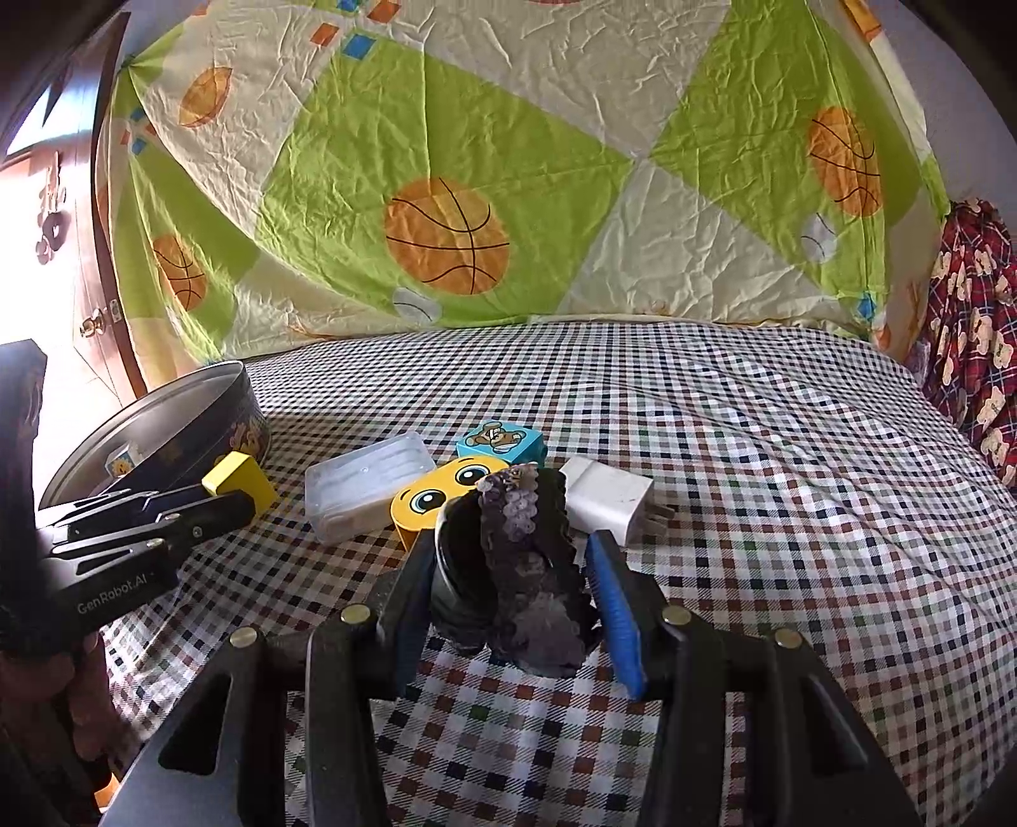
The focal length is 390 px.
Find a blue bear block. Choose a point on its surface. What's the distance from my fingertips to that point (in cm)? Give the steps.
Where the fingertips would meet: at (516, 545), depth ~ 12.9 cm
Blue bear block: at (513, 443), depth ~ 20.9 cm
Forward = object depth - fingertip depth = 20.9 - 12.9 = 8.0 cm
Right of the fingertips ~ -0.1 cm
Down from the fingertips ~ -3.4 cm
Total distance = sqrt(forward**2 + right**2 + down**2) = sqrt(8.0**2 + (-0.1)**2 + (-3.4)**2) = 8.7 cm
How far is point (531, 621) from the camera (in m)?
0.092
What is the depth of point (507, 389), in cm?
34.0
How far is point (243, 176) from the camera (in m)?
0.372
